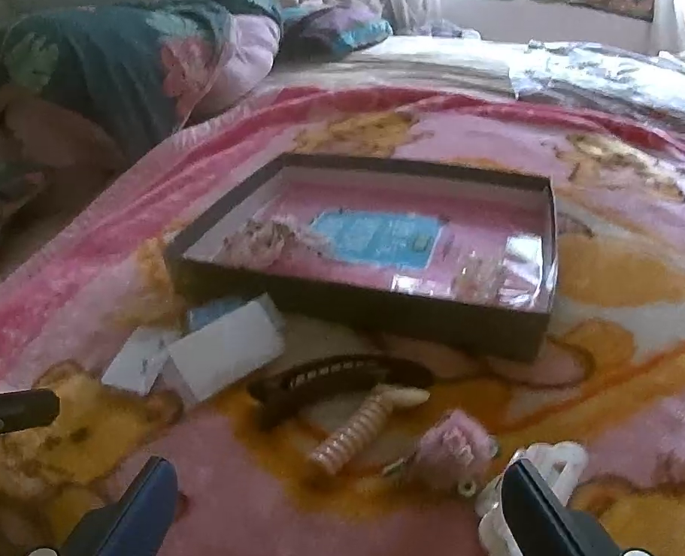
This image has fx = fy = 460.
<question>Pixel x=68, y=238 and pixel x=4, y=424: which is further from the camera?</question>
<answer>Pixel x=68, y=238.</answer>
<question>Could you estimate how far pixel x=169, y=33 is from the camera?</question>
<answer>Pixel x=169, y=33 sits about 25.4 inches away.</answer>
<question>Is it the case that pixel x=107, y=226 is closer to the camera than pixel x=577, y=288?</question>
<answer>no</answer>
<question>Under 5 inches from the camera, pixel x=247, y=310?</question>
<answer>no</answer>
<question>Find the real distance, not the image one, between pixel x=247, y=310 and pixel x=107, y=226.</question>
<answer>Around 13.4 inches, point to point.</answer>
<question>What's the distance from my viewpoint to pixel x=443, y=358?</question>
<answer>Maybe 11.5 inches.</answer>
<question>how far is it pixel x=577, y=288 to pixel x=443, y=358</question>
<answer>About 5.5 inches, straight-line.</answer>
